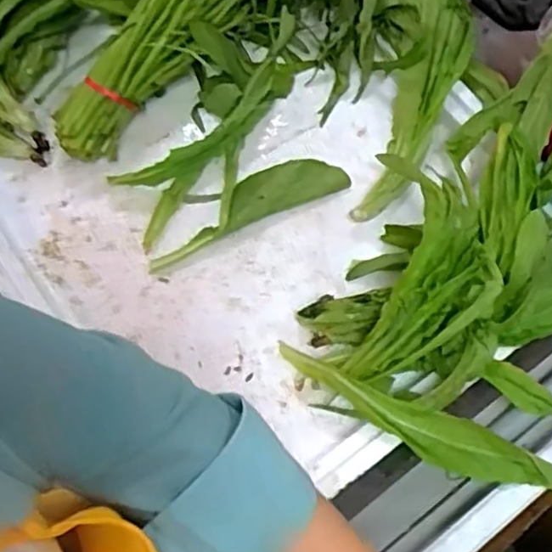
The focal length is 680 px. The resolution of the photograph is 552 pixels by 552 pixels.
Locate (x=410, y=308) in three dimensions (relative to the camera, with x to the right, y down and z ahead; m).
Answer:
(0.102, 0.025, 0.516)

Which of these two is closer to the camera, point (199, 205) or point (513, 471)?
point (513, 471)

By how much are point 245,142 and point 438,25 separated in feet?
0.711

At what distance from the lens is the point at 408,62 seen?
0.646m

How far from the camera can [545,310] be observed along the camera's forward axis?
1.780ft

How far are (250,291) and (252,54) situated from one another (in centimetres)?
25.4

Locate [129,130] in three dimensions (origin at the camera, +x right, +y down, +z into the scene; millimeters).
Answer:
(-139, -138, 650)

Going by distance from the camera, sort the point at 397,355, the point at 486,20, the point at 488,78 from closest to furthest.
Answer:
the point at 397,355, the point at 488,78, the point at 486,20

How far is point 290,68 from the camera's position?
0.679 m

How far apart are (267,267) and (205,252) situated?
0.186ft

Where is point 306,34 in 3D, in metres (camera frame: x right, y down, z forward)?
(0.032, -0.249, 0.700)

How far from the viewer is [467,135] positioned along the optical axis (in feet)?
2.044

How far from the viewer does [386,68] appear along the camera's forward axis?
2.175 feet

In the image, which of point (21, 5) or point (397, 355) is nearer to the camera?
point (397, 355)

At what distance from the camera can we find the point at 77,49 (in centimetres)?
68.7

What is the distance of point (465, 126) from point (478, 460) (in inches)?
11.79

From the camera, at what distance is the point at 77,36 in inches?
26.89

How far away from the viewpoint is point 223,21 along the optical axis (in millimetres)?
652

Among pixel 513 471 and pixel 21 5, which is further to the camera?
pixel 21 5

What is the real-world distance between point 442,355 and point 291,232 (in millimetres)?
178

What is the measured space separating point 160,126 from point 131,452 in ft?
1.351

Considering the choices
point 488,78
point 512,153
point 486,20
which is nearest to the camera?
point 512,153

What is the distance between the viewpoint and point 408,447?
1.713 ft
